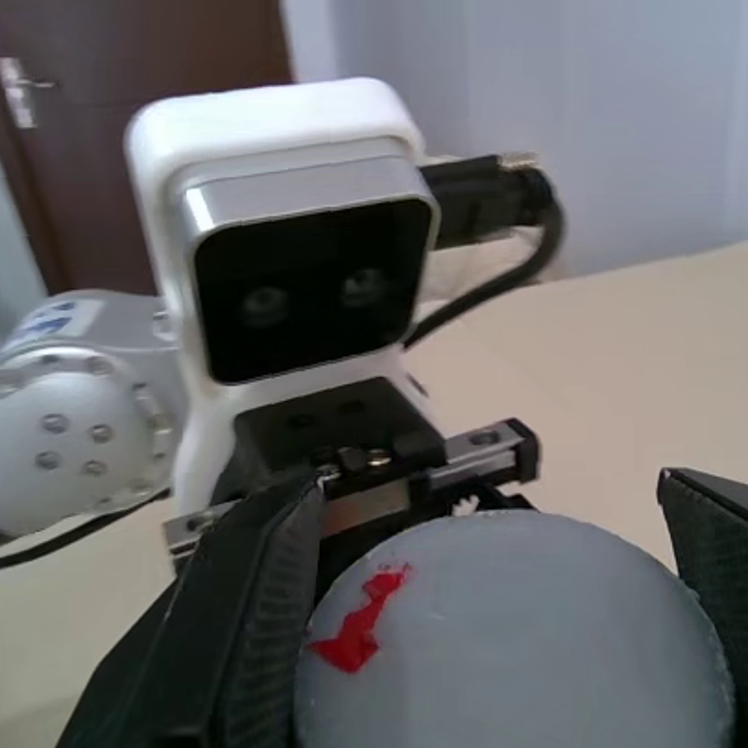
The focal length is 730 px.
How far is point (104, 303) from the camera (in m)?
0.219
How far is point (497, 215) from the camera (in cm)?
16.0
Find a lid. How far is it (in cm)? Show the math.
Pixel: (506, 665)
Endpoints: (296, 698), (734, 698)
Size in pixels = 734 - 296 = 438 px
True size ≈ 4.6 cm
Depth = focal length · true size / size in pixels = 730 · 4.6 / 438 = 7.7 cm
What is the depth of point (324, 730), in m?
0.075
